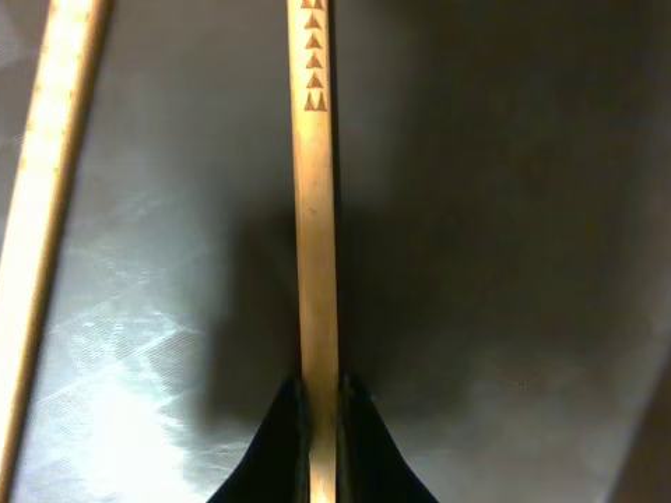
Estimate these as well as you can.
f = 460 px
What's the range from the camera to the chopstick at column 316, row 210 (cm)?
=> 9.2 cm.
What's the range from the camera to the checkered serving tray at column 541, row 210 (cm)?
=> 9.8 cm.
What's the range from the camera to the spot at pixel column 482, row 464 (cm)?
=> 10.6 cm.
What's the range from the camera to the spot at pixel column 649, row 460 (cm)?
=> 10.8 cm.
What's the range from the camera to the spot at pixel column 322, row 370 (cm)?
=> 9.5 cm.
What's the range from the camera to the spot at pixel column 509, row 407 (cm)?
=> 10.4 cm.
